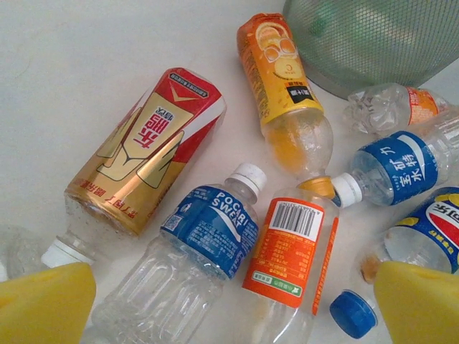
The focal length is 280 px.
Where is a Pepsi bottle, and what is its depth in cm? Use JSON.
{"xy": [437, 226], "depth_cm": 23.5}
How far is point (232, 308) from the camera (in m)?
0.233
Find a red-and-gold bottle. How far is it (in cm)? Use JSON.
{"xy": [151, 153], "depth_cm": 20.7}
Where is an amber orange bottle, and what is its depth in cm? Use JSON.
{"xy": [283, 79], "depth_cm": 26.7}
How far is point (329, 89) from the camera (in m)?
0.348
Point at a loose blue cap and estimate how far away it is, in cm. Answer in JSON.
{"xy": [353, 312], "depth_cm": 20.9}
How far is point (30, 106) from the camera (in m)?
0.272
